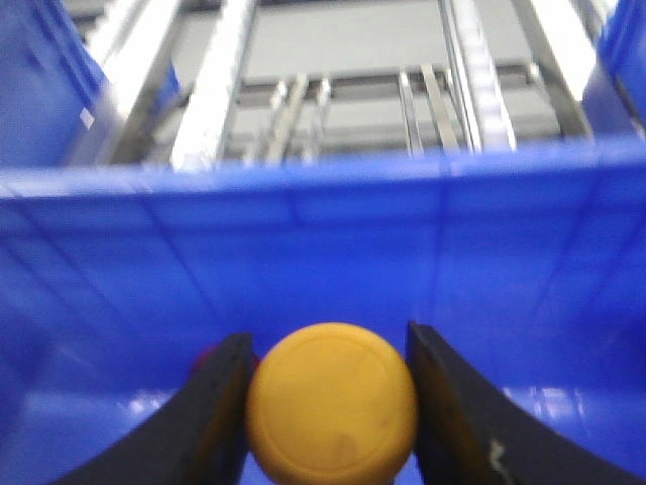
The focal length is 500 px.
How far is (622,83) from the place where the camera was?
0.468m

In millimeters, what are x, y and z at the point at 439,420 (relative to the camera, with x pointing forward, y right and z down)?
(90, 22, 34)

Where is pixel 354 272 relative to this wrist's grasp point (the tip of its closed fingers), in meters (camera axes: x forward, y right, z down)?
(0.162, 0.017, -0.009)

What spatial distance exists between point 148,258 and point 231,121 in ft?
0.974

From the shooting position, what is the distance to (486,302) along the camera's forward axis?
302mm

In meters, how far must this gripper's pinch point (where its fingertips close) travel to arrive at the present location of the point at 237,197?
0.132

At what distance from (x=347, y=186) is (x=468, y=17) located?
0.484 m

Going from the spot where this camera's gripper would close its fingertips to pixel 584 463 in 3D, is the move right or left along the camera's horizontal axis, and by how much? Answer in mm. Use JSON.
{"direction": "right", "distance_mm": 31}

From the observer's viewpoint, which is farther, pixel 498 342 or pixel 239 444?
pixel 498 342

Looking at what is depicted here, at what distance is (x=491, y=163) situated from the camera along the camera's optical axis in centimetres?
21.9

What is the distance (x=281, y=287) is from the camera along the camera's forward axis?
295 mm

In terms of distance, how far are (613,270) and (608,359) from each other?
0.078 meters

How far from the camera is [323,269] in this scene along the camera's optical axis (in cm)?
27.8

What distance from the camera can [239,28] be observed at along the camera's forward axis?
0.645 m

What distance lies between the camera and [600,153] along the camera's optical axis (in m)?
0.215

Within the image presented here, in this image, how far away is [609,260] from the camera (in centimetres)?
26.6

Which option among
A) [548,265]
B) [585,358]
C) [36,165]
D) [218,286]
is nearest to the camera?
[548,265]

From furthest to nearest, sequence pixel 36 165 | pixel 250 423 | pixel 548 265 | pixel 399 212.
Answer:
pixel 36 165 → pixel 548 265 → pixel 399 212 → pixel 250 423

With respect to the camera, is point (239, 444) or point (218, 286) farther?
point (218, 286)

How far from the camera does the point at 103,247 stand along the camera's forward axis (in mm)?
268

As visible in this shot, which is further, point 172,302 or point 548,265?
point 172,302

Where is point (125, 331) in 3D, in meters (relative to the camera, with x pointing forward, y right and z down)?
(0.351, -0.136, 0.071)

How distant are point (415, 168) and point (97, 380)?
265 mm

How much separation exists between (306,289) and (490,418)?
0.221 meters

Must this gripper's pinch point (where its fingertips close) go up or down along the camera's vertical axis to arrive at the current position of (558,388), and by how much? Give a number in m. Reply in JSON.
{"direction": "down", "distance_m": 0.065}

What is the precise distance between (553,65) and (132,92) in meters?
0.447

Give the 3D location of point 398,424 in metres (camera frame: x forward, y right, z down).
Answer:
(0.099, 0.015, 0.038)
